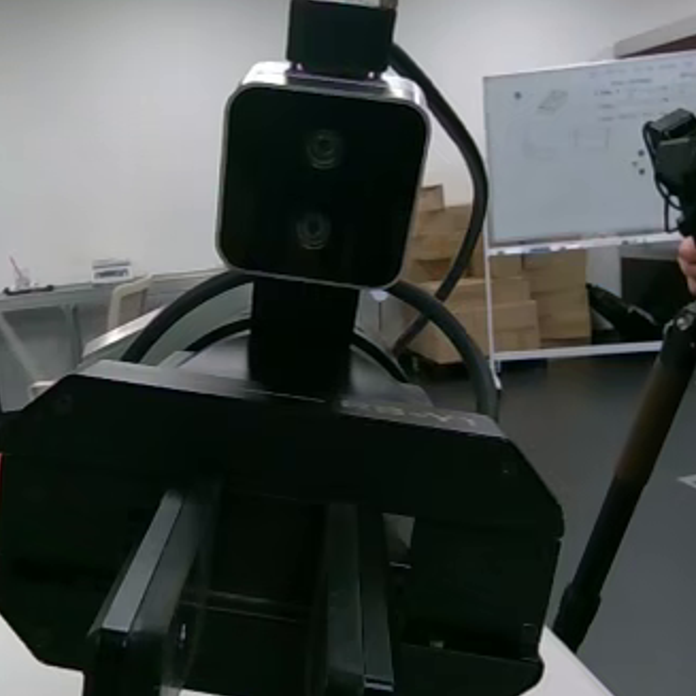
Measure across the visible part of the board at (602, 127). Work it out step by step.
Real size ≈ 92.3 cm
Endpoints: (597, 61), (612, 235)
Size in the image = √((612 − 597)² + (235 − 61)²) = 175 px
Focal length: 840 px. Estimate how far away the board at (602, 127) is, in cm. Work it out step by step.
Distance = focal length × real size ÷ size in the image = 840 × 92.3 ÷ 175 = 443.0 cm
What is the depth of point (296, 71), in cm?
17.4
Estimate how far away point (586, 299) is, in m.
4.933
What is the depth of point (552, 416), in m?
4.156
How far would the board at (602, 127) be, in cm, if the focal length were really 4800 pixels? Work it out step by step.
Distance = focal length × real size ÷ size in the image = 4800 × 92.3 ÷ 175 = 2531.7 cm
